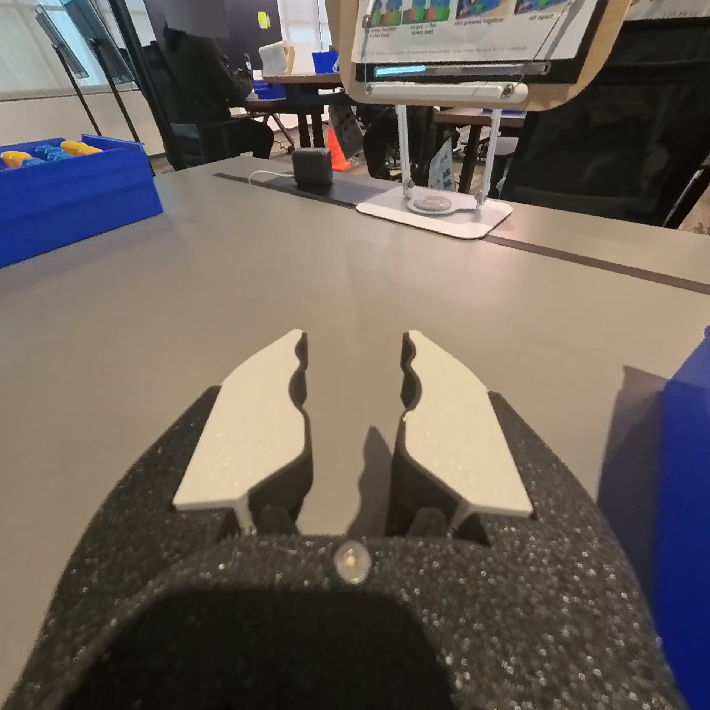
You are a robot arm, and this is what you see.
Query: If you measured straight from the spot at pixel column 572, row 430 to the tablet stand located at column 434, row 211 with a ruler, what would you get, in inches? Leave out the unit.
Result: 15.7
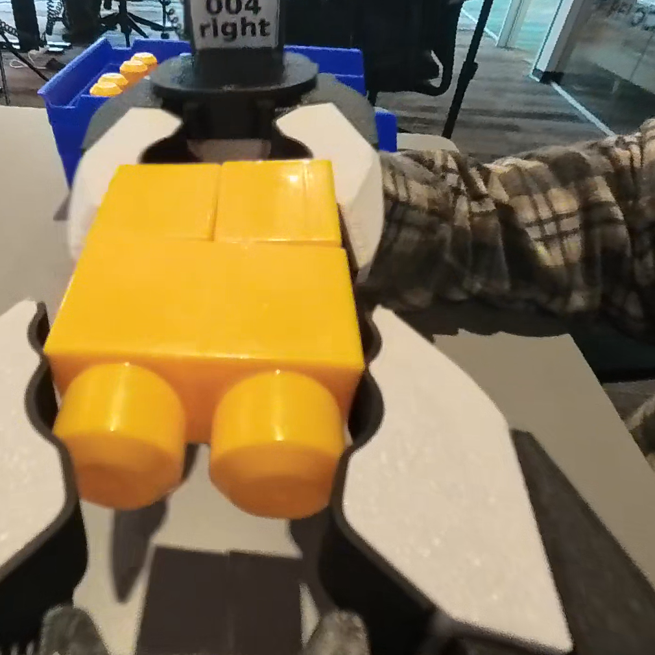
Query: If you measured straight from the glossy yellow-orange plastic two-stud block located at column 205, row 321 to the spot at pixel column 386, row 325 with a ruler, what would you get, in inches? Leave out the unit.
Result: 1.6
